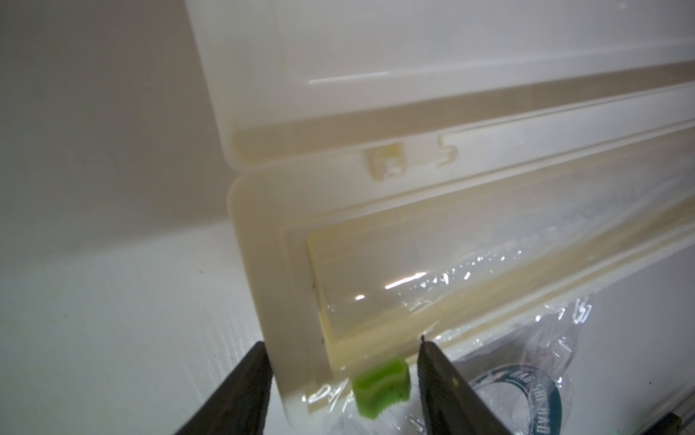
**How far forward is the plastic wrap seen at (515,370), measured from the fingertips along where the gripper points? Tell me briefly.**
86mm or so.

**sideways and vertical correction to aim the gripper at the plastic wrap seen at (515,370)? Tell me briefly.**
Translate 165mm to the right and 146mm down.

